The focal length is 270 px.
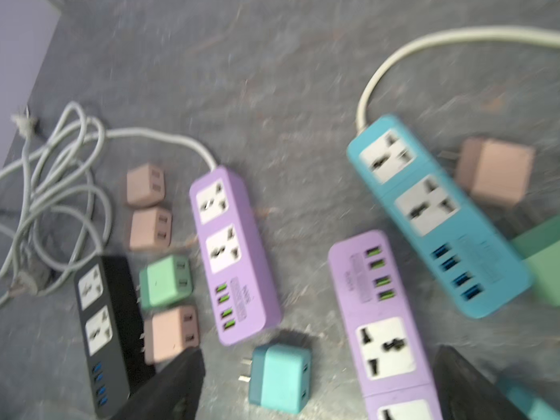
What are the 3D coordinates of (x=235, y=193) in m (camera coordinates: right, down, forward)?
(-0.042, -0.015, 0.283)

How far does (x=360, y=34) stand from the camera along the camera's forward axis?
28.9 centimetres

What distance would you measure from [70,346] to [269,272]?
11.46 inches

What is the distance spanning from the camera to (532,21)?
21.0cm

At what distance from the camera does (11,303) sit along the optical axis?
0.460 meters

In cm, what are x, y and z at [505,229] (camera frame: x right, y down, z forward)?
(17.6, 1.4, 18.8)

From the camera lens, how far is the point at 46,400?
375mm

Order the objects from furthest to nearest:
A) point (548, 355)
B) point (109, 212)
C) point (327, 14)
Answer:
1. point (109, 212)
2. point (327, 14)
3. point (548, 355)

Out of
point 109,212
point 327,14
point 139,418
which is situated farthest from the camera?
point 109,212

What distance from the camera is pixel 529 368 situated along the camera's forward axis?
0.164 meters

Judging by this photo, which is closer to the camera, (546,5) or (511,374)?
(511,374)

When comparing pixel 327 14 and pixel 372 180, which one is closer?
pixel 372 180

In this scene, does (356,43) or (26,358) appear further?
(26,358)

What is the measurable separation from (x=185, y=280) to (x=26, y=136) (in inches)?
17.46

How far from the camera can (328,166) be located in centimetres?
27.0

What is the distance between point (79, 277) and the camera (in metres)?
0.353

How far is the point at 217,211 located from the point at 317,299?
12.8cm

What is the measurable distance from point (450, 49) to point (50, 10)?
83.2 cm

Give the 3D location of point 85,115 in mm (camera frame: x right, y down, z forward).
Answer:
(-294, -137, 461)

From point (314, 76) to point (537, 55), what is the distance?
0.209 m

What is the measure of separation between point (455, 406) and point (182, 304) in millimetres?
288

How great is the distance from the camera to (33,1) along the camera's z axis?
64.7 cm

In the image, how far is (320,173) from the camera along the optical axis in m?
0.272
